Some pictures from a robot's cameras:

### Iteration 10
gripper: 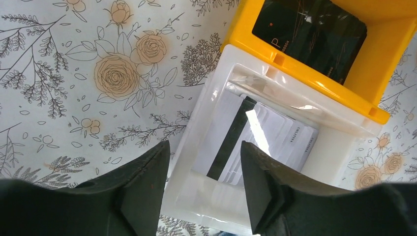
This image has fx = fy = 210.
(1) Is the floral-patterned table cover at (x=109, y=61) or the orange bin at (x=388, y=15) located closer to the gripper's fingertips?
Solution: floral-patterned table cover

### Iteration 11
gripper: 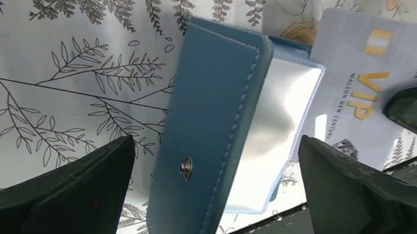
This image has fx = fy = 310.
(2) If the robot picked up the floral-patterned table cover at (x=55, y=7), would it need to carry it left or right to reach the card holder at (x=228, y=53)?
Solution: right
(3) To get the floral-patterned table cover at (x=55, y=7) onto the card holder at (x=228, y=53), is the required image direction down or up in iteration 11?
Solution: down
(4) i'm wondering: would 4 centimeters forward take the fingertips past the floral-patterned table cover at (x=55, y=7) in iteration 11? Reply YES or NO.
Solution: YES
